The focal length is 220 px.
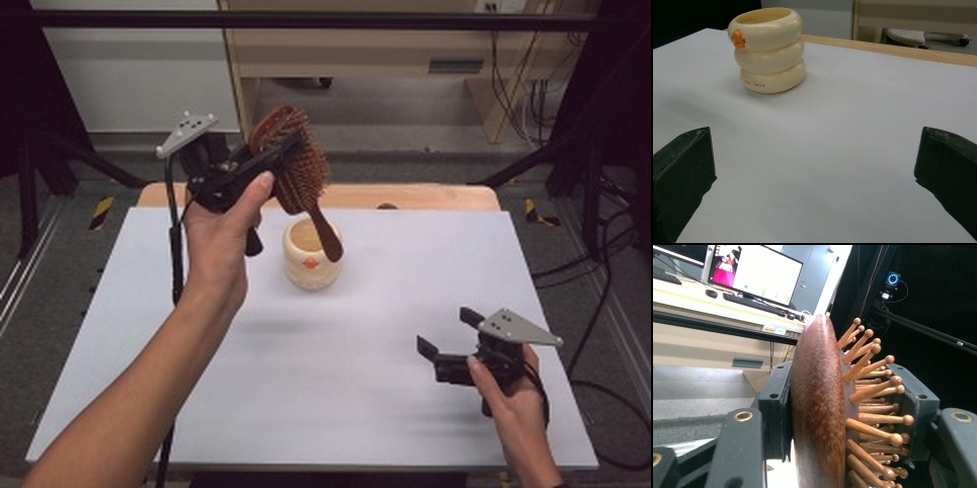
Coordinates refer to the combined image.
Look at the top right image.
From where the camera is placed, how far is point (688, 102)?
1.043 feet

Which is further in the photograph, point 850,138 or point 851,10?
point 851,10

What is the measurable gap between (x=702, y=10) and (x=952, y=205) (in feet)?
4.268

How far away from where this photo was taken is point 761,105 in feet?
0.988

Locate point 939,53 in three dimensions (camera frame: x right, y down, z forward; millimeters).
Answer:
(226, -124, 424)

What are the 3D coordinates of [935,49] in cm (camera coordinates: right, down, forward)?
(91.8, -55.8, 177.8)

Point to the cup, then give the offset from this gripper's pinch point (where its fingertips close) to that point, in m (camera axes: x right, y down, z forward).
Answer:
[767, 49], offset (-0.058, -0.098, 0.164)

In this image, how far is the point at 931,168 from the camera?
88 mm

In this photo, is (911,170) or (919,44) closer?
(911,170)

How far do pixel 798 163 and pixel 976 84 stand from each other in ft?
0.861

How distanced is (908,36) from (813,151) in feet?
6.028

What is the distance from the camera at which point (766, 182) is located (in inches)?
7.98

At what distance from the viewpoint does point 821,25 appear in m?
1.558

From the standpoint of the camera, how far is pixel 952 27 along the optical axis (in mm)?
1230

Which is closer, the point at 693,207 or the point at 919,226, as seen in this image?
the point at 693,207

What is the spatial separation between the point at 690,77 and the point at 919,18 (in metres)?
1.298

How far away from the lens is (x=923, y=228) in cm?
16.8

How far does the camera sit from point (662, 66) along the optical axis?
0.431 meters
